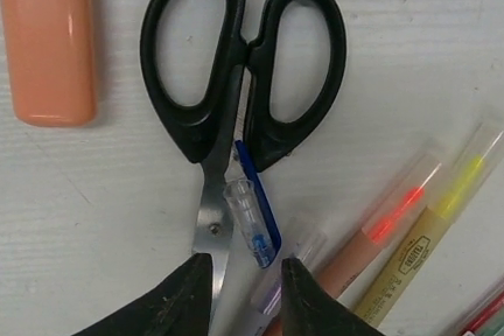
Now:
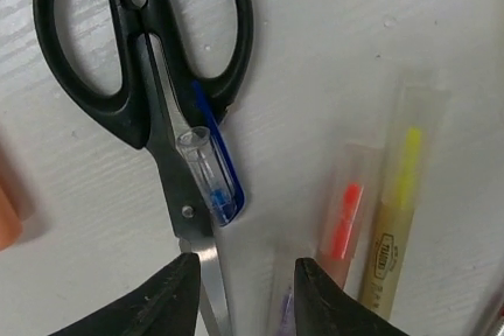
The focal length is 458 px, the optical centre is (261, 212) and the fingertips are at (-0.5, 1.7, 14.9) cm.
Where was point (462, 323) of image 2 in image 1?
[429, 329]
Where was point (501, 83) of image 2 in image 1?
out of view
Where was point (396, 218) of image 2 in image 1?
[435, 226]
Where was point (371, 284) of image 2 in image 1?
[392, 276]
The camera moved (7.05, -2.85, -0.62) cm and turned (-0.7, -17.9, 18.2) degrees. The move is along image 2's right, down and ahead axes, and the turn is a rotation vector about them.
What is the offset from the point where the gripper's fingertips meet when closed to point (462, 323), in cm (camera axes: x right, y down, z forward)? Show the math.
Same point in image 1: (429, 329)
Lens distortion: small
With the camera's turn undone = (429, 329) rotated by (0.7, 17.9, -18.2) degrees = (652, 251)
Shift in x = 652 − 462 = 190 px
Pixels from centre = 652 − 261 = 391 px
Depth = (focal length × move right − pixels from centre × move ahead) / shift = (458 × 7.05 − 391 × (-0.62)) / 190 = (3228.9 − (-242.42)) / 190 = 3471.32 / 190 = 18.3 cm
Right of the camera = (x − centre x) × depth / focal length = (462 − 261) × 18.3 / 458 = 8.0 cm
Down from the camera = (y − centre y) × depth / focal length = (323 − 212) × 18.3 / 458 = 4.4 cm
Offset = (right, down, depth) − fingertips = (8.0, 4.4, 18.3) − (-0.5, 1.7, 14.9) = (8.5, 2.7, 3.4) cm
Is that point where the fingertips would close? no
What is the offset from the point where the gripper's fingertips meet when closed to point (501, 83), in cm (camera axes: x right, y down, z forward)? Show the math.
Same point in image 1: out of view, so can't triangulate
Depth by eye ≈ 14.2 cm
Right of the camera = (x − centre x) × depth / focal length = (501 − 261) × 14.2 / 458 = 7.4 cm
Down from the camera = (y − centre y) × depth / focal length = (83 − 212) × 14.2 / 458 = -4.0 cm
Offset = (right, down, depth) − fingertips = (7.4, -4.0, 14.2) − (-0.5, 1.7, 14.9) = (7.9, -5.7, -0.7) cm
Is that point where the fingertips would close? no
